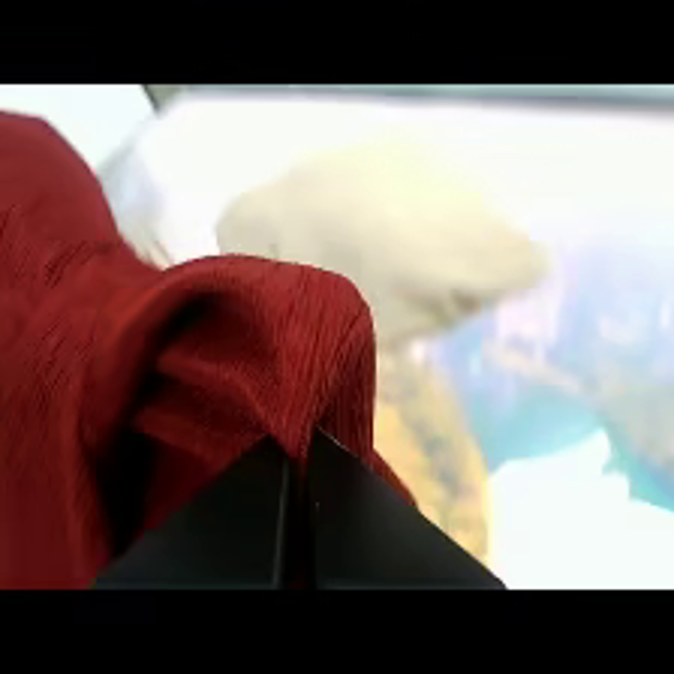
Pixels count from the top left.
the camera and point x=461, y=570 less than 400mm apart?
yes

